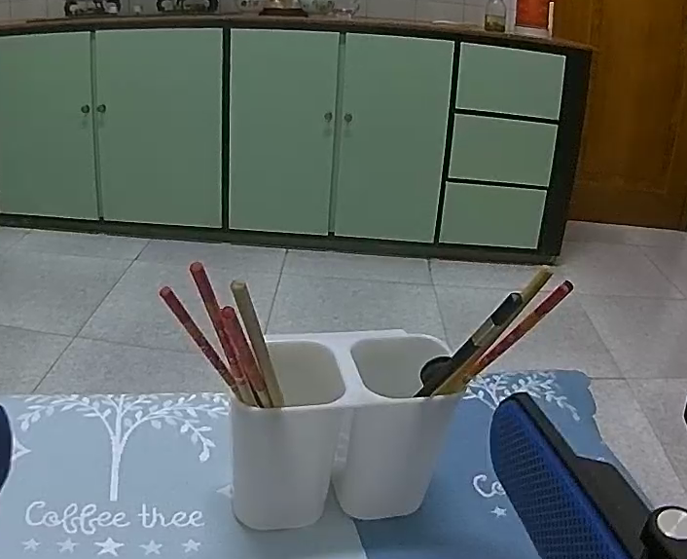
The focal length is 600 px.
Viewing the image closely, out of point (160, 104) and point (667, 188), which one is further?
point (667, 188)

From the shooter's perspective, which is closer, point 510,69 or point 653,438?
point 653,438

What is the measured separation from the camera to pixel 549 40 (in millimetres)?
1739

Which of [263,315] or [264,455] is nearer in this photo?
[264,455]

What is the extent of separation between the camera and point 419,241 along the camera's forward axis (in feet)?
6.710

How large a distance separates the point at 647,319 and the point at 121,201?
72.87 inches

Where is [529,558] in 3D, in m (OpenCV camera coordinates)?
(0.141, 0.202, 0.387)

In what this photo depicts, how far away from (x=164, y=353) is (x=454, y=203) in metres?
1.074

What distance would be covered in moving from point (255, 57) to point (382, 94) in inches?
16.50

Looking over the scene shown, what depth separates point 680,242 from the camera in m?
2.455

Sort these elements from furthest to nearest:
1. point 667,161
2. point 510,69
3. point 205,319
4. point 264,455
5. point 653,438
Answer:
1. point 667,161
2. point 510,69
3. point 205,319
4. point 653,438
5. point 264,455

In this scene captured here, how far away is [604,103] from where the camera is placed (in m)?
2.338

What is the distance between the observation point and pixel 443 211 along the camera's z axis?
1995 millimetres

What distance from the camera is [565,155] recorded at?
6.207ft

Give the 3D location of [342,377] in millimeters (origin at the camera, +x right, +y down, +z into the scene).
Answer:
(0, 61, 372)

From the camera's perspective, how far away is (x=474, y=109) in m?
1.833

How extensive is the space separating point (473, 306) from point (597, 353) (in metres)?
0.411

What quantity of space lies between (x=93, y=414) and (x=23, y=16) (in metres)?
2.398

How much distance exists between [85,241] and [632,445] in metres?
1.833

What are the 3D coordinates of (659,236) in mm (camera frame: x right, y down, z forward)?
(1480, -168, 2497)

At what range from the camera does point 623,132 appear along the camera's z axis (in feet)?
7.856

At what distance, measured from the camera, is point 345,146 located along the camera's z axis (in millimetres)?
1896

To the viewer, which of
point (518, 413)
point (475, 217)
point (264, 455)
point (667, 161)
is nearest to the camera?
point (518, 413)
